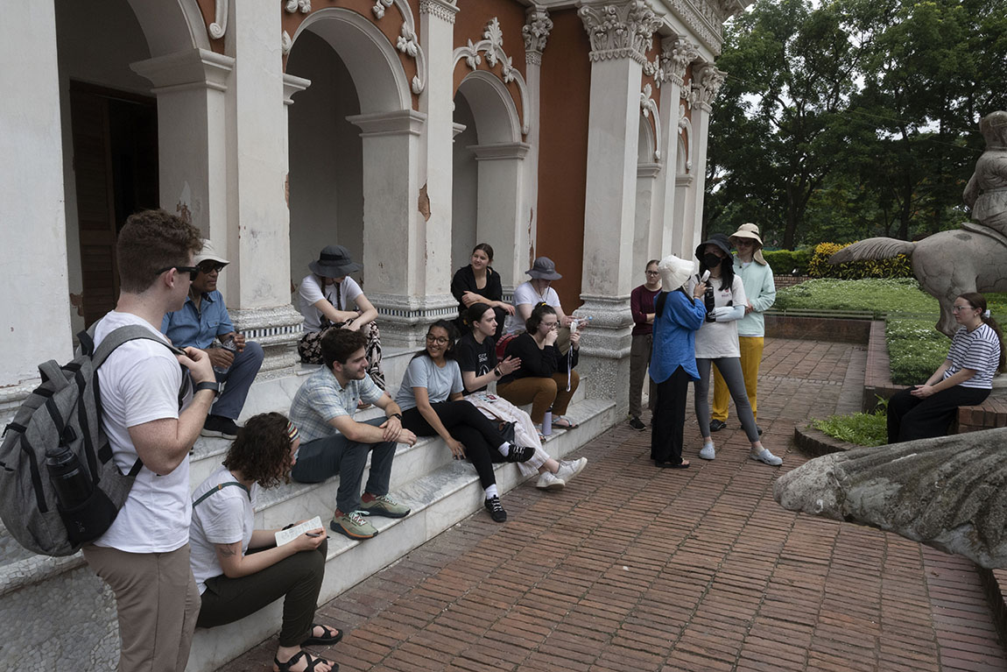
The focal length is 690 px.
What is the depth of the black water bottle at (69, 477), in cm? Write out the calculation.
Edge pixels: (57, 447), (81, 504)
True size ≈ 17.5 cm
Apparent size = √((81 − 57)² + (504 − 447)²) = 62 px
Depth = focal length × true size / apparent size = 690 × 17.5 / 62 = 194.8 cm
